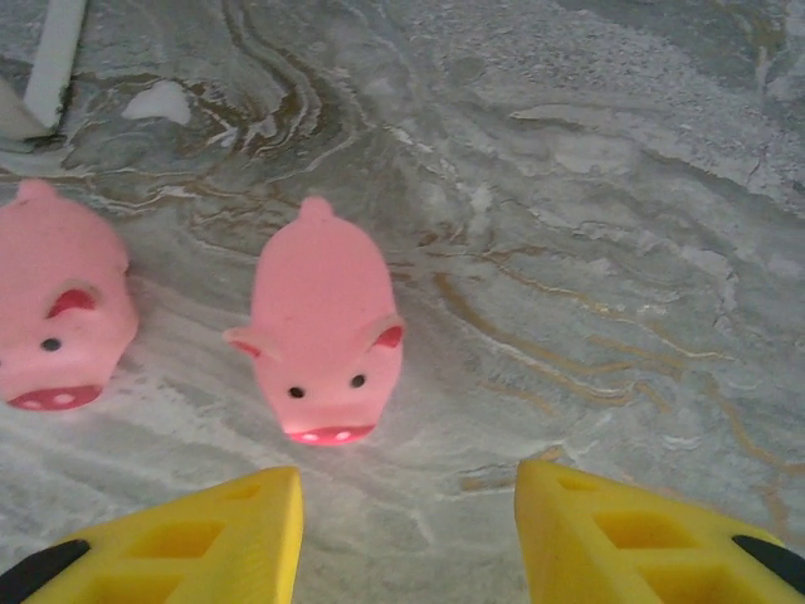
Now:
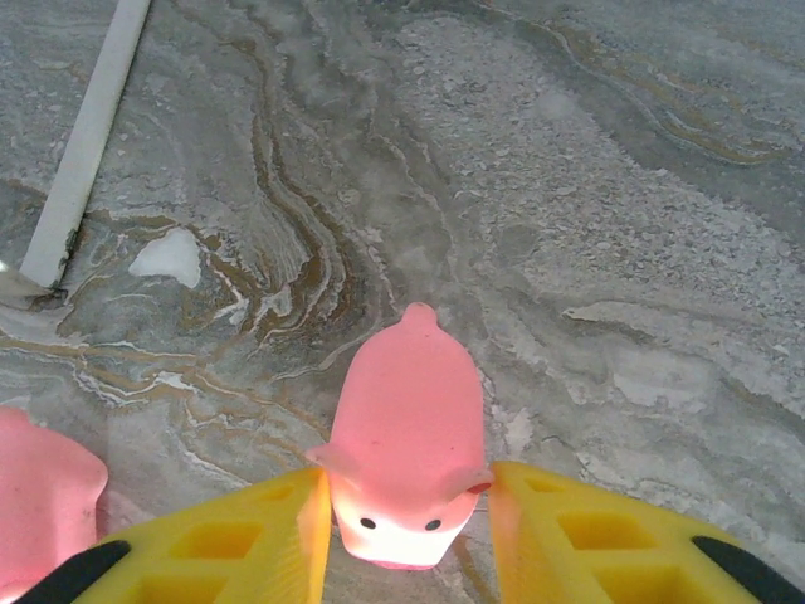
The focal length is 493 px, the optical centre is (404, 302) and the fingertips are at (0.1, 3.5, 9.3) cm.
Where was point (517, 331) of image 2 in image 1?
[472, 131]
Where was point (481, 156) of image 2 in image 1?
[429, 10]
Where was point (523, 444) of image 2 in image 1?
[486, 207]
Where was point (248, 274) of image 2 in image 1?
[234, 110]
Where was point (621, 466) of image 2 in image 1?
[566, 214]
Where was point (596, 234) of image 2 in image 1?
[532, 59]
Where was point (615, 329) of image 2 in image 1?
[553, 123]
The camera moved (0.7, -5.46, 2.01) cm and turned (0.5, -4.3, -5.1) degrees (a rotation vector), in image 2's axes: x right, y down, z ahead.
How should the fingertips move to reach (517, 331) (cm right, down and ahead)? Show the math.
Match in image 1: (472, 131)
Lens distortion: small
Without the rotation = (472, 131) rotated by (-0.5, 4.3, 5.1) degrees = (525, 142)
Parallax in y = 142 − 331 = -189 px
Pixels from centre = 142 − 302 = -160 px
Depth = (focal length × move down − pixels from centre × move ahead) / parallax = (493 × (-5.46) − (-160) × 2.01) / (-189) = (-2691.78 − (-321.6)) / (-189) = -2370.18 / (-189) = 12.5 cm
Right of the camera = (x − centre x) × depth / focal length = (517 − 404) × 12.5 / 493 = 2.9 cm
Down from the camera = (y − centre y) × depth / focal length = (331 − 302) × 12.5 / 493 = 0.7 cm
Offset = (right, down, depth) − fingertips = (2.9, 0.7, 12.5) − (0.1, 3.5, 9.3) = (2.8, -2.8, 3.2) cm
Would closing now pinch that exact spot? no
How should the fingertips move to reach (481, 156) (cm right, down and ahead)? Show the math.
Match in image 1: (429, 10)
Lens distortion: small
Without the rotation = (429, 10) rotated by (-0.5, 4.3, 5.1) degrees = (492, 18)
Parallax in y = 18 − 156 = -138 px
Pixels from centre = 18 − 302 = -284 px
Depth = (focal length × move down − pixels from centre × move ahead) / parallax = (493 × (-5.46) − (-284) × 2.01) / (-138) = (-2691.78 − (-570.84)) / (-138) = -2120.94 / (-138) = 15.4 cm
Right of the camera = (x − centre x) × depth / focal length = (481 − 404) × 15.4 / 493 = 2.4 cm
Down from the camera = (y − centre y) × depth / focal length = (156 − 302) × 15.4 / 493 = -4.6 cm
Offset = (right, down, depth) − fingertips = (2.4, -4.6, 15.4) − (0.1, 3.5, 9.3) = (2.3, -8.1, 6.1) cm
Would closing now pinch that exact spot? no
